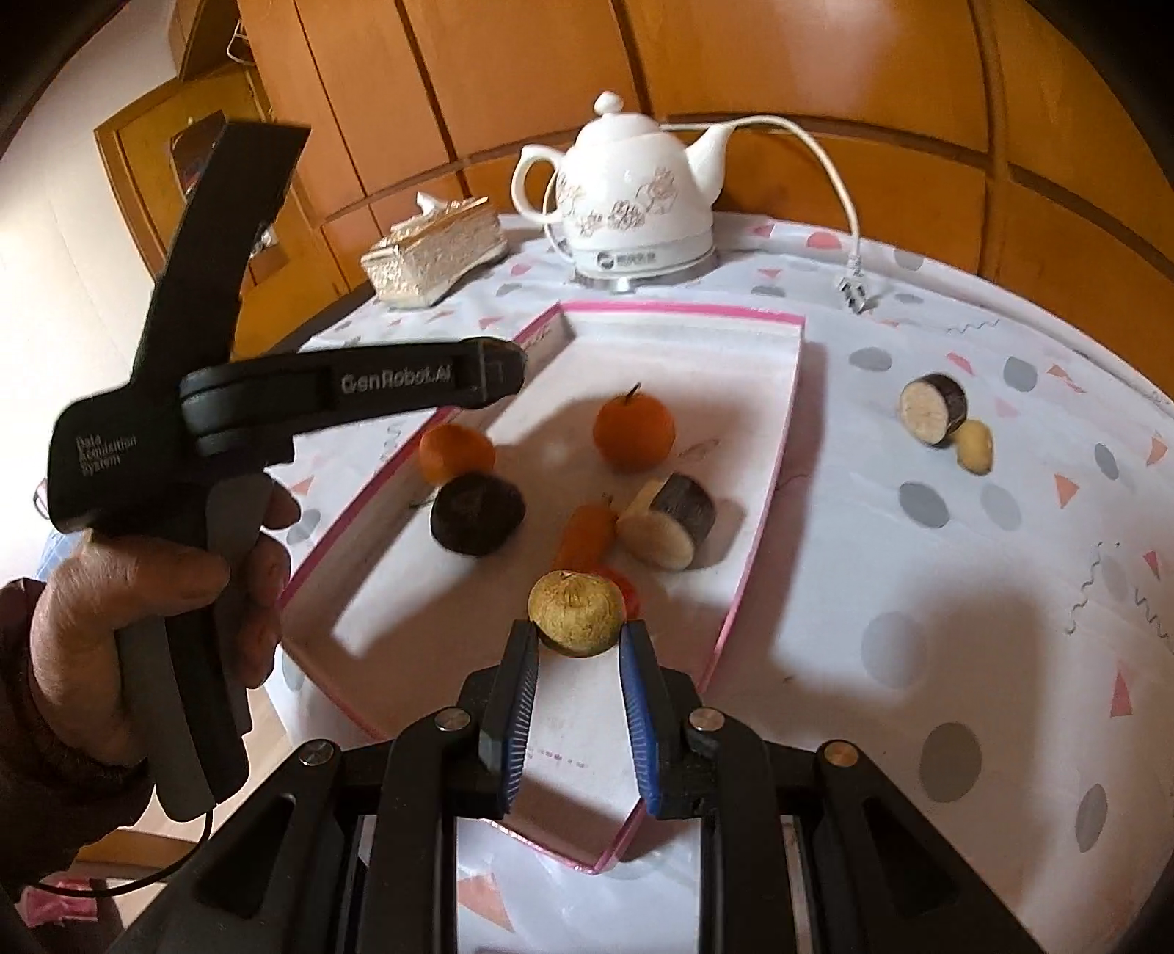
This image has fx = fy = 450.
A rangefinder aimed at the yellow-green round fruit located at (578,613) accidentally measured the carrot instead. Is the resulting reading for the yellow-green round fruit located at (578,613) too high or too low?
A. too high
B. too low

A

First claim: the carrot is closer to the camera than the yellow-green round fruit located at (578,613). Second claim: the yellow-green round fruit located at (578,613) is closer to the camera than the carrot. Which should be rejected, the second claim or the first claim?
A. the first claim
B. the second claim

A

